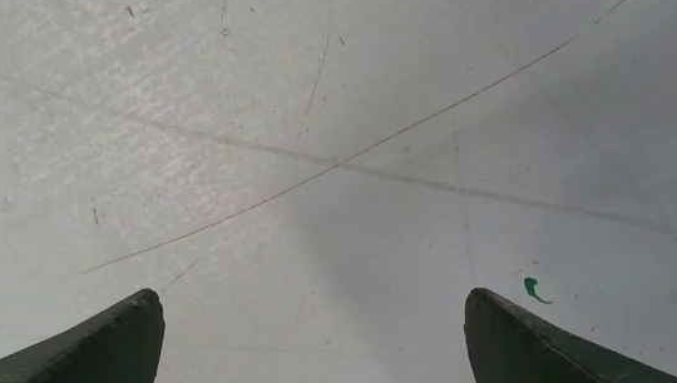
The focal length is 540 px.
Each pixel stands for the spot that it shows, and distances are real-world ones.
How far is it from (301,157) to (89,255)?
0.096m

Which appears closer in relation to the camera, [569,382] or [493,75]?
[569,382]

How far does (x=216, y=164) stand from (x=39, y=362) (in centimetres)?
10.7

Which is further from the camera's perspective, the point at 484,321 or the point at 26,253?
the point at 26,253

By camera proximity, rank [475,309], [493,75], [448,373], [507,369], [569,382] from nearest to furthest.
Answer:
[569,382] → [507,369] → [475,309] → [493,75] → [448,373]

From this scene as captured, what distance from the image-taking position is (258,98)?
0.179 m

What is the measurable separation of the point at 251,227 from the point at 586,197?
0.111m

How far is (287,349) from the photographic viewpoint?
0.674 ft

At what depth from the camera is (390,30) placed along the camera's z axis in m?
0.167

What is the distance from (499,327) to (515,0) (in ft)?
0.310

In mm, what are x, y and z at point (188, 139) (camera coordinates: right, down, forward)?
(-52, -18, 187)

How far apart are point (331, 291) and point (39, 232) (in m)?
0.118

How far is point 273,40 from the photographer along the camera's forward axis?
0.173 m

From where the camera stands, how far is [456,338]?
19.3cm

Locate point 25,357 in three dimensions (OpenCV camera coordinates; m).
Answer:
(-0.057, 0.030, 0.092)

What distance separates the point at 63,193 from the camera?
7.87 inches

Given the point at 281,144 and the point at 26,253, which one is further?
the point at 26,253

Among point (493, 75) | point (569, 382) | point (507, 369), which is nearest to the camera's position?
point (569, 382)

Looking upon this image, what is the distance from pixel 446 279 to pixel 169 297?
0.348 feet

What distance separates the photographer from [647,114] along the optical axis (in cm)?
16.4

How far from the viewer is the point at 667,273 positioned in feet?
0.576

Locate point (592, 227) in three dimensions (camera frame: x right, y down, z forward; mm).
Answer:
(81, 12, 175)

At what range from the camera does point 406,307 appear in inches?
7.59
